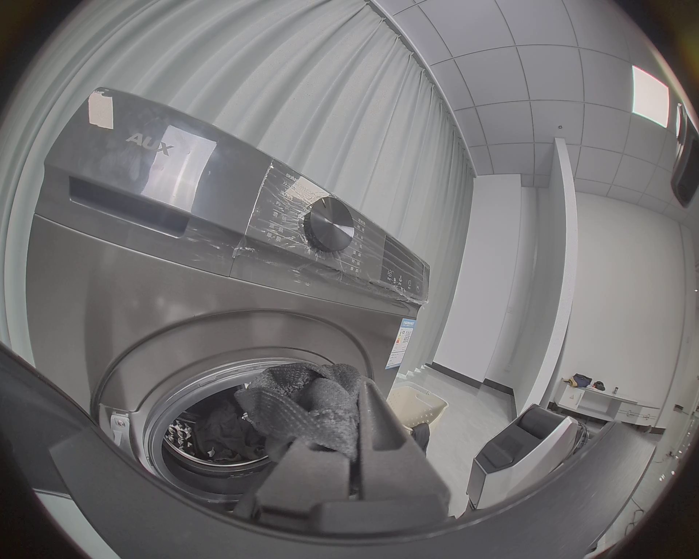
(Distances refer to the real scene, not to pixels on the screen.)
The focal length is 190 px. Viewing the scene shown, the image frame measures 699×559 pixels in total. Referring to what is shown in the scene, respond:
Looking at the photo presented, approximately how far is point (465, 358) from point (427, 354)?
0.510 metres

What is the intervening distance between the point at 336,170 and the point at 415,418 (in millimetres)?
1305

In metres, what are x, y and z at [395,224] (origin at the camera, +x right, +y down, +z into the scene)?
(0.295, -0.347, 1.166)

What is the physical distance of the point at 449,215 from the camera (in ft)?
5.869

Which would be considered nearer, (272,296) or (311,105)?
(272,296)

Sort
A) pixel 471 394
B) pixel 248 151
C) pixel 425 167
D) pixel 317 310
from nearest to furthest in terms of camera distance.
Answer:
pixel 248 151
pixel 317 310
pixel 425 167
pixel 471 394

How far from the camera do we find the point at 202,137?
0.113 m

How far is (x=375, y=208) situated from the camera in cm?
103.7

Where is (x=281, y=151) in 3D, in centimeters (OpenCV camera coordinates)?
(-26.2, -49.2, 63.0)

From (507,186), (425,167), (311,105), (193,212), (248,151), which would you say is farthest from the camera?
(507,186)

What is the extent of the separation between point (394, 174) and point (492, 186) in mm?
2267

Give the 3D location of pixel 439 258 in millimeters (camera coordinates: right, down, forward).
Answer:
(877, -195, 1736)

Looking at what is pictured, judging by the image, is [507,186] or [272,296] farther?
[507,186]

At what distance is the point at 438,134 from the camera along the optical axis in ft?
4.798

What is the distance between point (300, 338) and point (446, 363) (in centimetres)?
253.4

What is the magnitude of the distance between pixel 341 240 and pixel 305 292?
71mm

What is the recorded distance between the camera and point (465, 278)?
7.424 feet

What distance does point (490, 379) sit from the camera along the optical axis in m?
1.881

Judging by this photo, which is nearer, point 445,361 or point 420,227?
point 420,227

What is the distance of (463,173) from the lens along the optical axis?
2.053m

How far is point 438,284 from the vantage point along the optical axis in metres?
1.830

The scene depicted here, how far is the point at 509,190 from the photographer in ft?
6.714

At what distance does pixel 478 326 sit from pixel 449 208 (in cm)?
146.3
